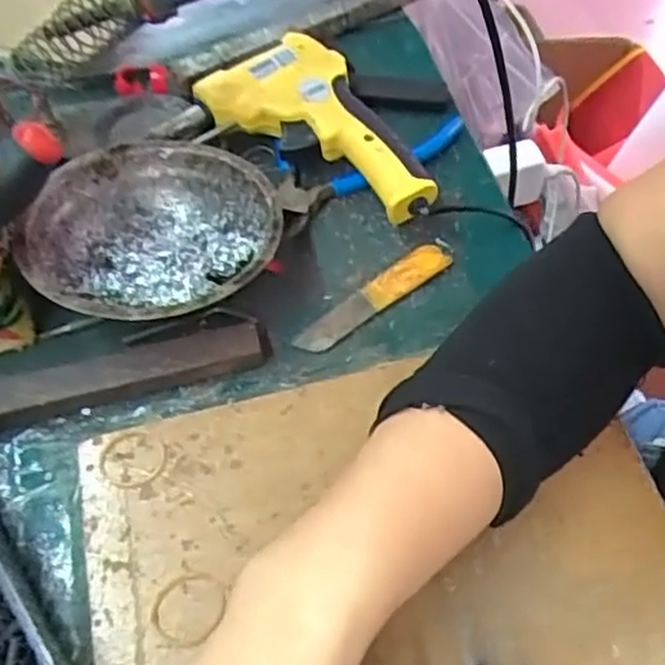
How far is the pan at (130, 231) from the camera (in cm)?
38.1
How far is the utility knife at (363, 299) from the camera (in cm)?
39.9
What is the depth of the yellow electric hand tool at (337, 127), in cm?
44.2
